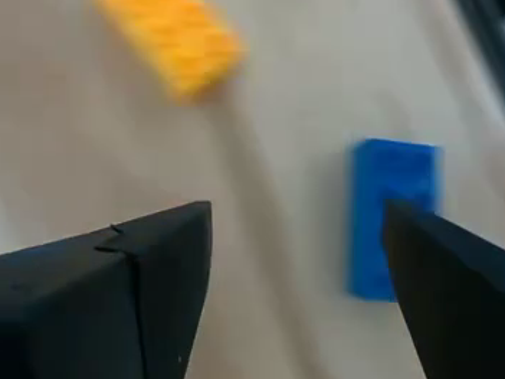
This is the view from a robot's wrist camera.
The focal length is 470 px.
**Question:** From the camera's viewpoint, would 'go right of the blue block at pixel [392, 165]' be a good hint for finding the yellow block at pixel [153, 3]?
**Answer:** No.

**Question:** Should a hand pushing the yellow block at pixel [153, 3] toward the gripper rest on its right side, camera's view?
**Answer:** No.

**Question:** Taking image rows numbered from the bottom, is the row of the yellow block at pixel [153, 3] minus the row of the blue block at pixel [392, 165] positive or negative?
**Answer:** Positive.

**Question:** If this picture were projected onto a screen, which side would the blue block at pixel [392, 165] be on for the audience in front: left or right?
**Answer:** Right.

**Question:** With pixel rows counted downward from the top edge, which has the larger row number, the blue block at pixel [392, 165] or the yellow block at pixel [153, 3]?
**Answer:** The blue block.

